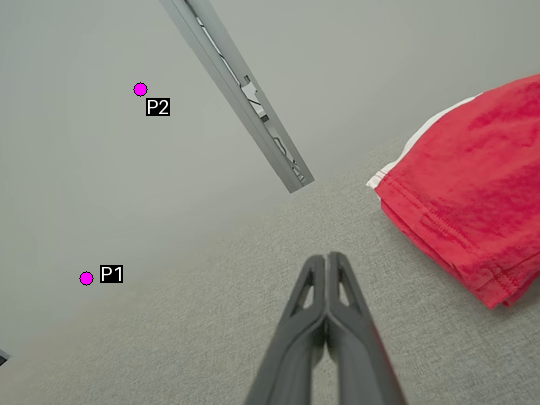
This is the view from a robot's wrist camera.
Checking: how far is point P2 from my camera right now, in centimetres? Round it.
76cm
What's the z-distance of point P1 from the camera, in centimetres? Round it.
95cm
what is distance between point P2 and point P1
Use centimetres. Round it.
53cm
